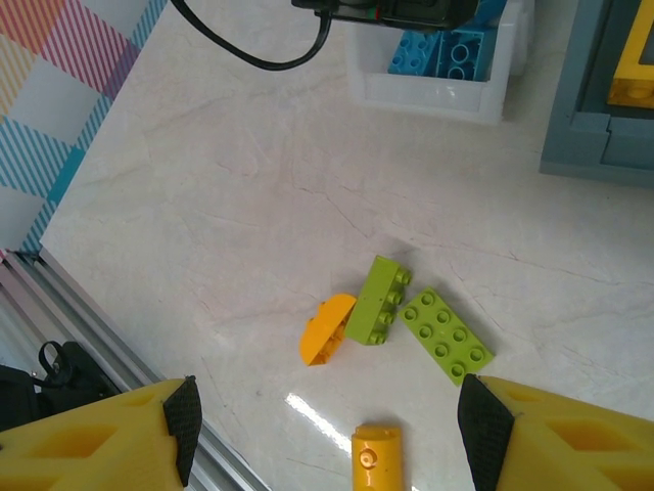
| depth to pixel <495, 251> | 289 mm |
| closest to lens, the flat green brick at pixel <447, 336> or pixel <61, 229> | The flat green brick at pixel <447, 336> |
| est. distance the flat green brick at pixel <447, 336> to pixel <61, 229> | 507 mm |
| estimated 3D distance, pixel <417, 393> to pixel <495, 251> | 118 mm |
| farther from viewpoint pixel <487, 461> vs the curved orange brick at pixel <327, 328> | The curved orange brick at pixel <327, 328> |
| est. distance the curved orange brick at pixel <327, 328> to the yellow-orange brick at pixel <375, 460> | 93 mm |
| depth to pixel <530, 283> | 274 mm |
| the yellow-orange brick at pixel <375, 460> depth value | 266 mm |
